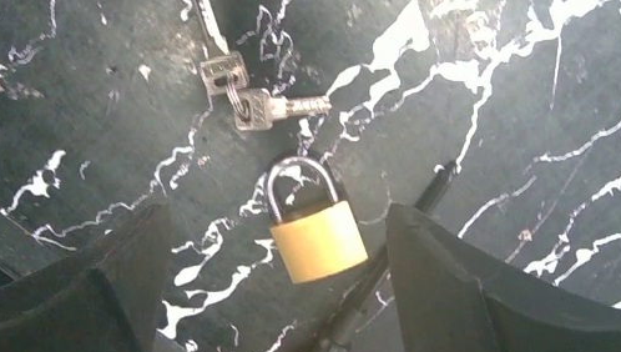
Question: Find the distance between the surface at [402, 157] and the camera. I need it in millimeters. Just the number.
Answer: 240

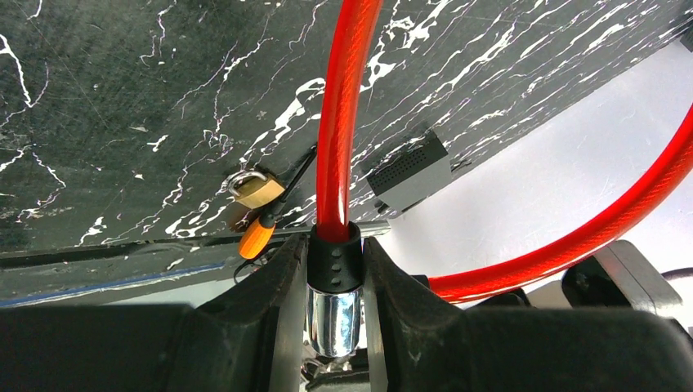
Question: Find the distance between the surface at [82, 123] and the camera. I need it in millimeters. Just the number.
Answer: 168

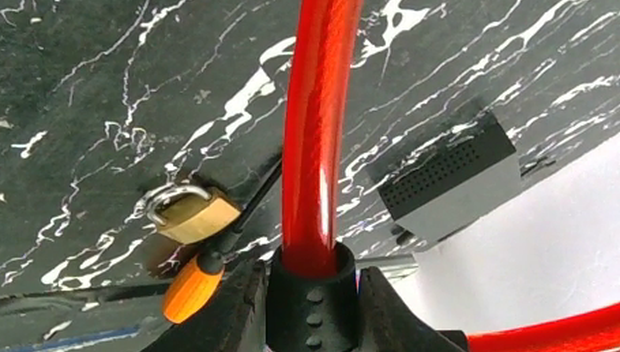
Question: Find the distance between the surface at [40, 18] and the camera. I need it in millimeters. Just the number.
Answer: 162

